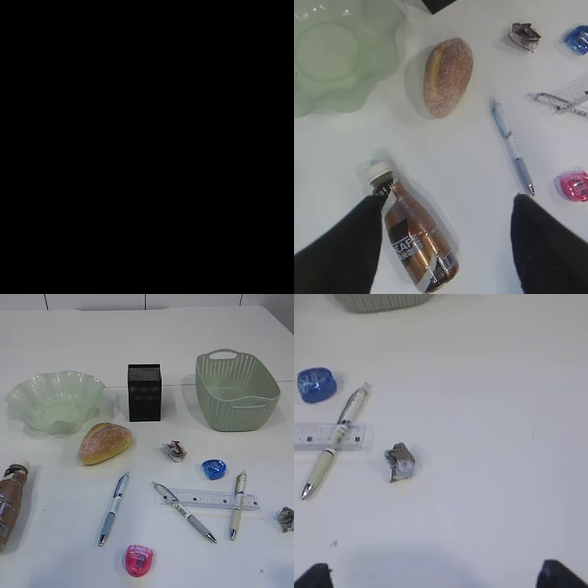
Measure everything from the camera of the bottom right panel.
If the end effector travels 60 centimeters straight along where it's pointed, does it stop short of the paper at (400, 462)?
No.
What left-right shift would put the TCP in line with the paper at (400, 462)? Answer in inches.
left by 0.9
